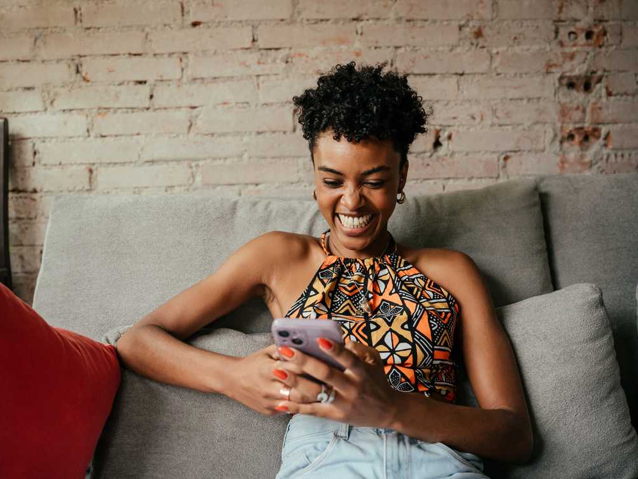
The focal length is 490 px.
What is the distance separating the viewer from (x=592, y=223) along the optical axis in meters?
1.36

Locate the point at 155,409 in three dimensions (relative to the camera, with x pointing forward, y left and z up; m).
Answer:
(1.04, 0.35, -0.36)

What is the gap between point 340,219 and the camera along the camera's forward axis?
3.67 ft

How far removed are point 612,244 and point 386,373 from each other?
30.9 inches

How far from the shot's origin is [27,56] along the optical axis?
1670 millimetres

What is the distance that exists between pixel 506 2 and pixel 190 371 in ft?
5.08

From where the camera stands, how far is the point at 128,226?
1312mm

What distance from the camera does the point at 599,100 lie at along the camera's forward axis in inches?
67.0

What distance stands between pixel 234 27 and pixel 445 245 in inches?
40.2

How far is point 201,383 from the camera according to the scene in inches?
39.7

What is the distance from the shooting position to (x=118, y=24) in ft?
5.44

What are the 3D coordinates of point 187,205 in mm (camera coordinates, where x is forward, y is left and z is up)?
(1341, 363, 94)

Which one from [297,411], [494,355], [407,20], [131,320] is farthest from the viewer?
[407,20]

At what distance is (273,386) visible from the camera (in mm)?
869

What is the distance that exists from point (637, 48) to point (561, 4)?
1.00 feet

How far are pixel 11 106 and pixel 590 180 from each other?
190cm

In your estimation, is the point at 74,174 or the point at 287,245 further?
the point at 74,174

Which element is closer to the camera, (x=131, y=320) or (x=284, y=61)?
(x=131, y=320)

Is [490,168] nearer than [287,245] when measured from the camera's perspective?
No

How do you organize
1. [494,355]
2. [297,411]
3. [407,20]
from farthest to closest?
[407,20] → [494,355] → [297,411]

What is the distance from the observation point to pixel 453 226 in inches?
53.1

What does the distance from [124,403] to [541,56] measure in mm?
1660

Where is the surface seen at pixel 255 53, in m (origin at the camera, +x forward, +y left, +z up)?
(1.67, 0.22, 0.64)
